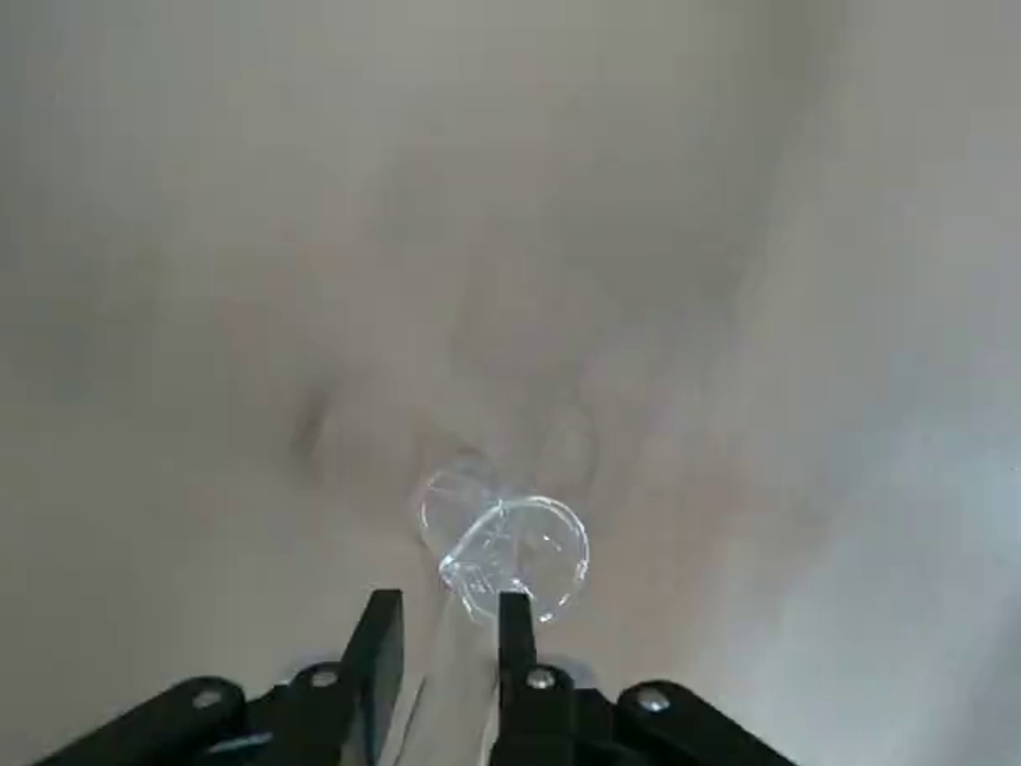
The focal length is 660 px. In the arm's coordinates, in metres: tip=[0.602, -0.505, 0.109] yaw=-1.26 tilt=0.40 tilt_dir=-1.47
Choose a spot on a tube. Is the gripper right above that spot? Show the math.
Tube: pixel (446, 709)
Where the gripper would land: (368, 496)
Error right in the picture ≈ 0.032 m
Error up in the picture ≈ -0.107 m
Picture right, in the arm's axes = (cos(yaw), sin(yaw)) = (cos(-1.26), sin(-1.26)) = (0.306, -0.952)
Picture up, in the arm's axes = (-sin(yaw), cos(yaw)) = (0.952, 0.306)
Move = error right × picture right + error up × picture up = 0.032 × (0.306, -0.952) + (-0.107) × (0.952, 0.306) = (-0.092, -0.063) m
Target = tip + move = (0.602, -0.505) + (-0.092, -0.063) = (0.510, -0.568) m
Distance to move = √((-0.092)² + (-0.063)²) = 0.112 m
Lined up (within 0.02 m)? 0.112 ≥ 0.02, so no
